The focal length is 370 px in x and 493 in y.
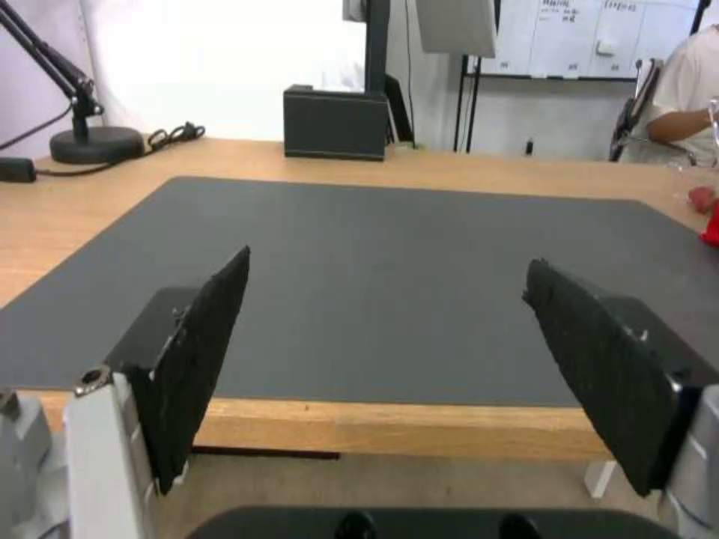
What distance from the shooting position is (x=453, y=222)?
51.0 cm

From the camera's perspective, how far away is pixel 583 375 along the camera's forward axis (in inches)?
4.04

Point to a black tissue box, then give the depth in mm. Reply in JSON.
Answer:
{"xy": [335, 123], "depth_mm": 720}

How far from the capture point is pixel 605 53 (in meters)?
2.646

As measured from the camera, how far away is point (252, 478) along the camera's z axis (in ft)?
3.722

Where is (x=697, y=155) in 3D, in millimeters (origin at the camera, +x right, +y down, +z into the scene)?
(1474, -376, 1571)

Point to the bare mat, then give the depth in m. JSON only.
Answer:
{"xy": [390, 284], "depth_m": 0.378}

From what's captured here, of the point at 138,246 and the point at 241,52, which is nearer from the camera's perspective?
the point at 138,246

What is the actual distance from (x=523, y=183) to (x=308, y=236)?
0.438 meters

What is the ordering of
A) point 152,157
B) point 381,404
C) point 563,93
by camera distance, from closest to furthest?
point 381,404, point 152,157, point 563,93

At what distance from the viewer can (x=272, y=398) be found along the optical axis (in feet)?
0.838

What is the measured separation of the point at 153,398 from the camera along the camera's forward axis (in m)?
0.081

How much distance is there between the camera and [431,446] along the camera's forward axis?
0.831 feet

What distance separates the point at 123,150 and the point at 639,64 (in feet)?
7.715

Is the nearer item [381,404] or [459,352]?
[381,404]

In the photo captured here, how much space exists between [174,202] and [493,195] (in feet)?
1.632

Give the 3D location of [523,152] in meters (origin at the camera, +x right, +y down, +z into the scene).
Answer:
(1.377, -0.743, 3.037)

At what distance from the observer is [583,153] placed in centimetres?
303.9

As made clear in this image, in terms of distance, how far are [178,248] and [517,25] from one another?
2.862 metres
